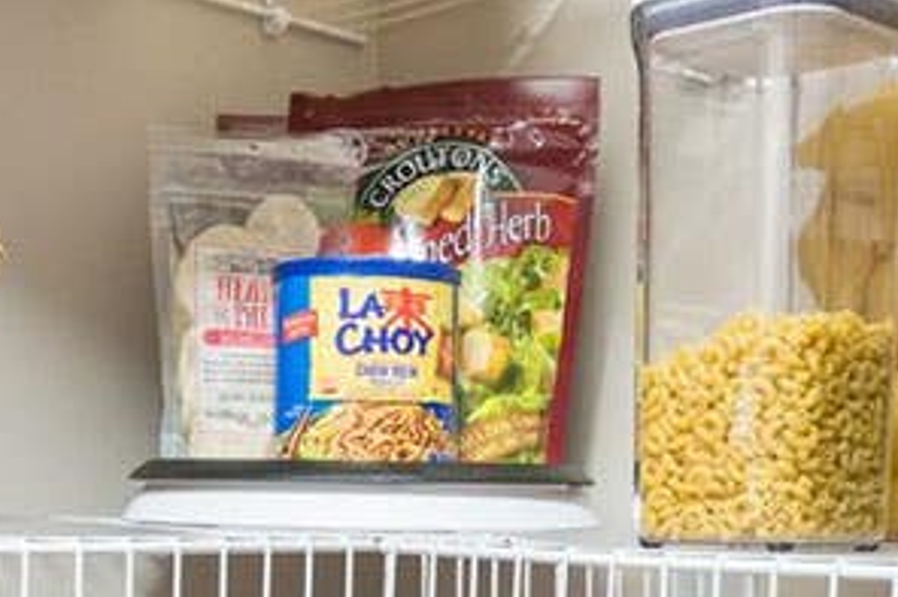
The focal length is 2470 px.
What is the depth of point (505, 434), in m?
1.244
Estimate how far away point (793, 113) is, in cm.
102.9
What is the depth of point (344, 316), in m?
1.168
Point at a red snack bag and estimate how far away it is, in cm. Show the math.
Position in the image: (483, 228)
Edge pixels: (438, 83), (553, 465)
Size in pixels = √((553 − 438)² + (465 − 83)²) = 399 px
True size ≈ 20.5 cm
Distance from the camera = focal length × true size / size in pixels = 2470 × 20.5 / 399 = 126.9 cm
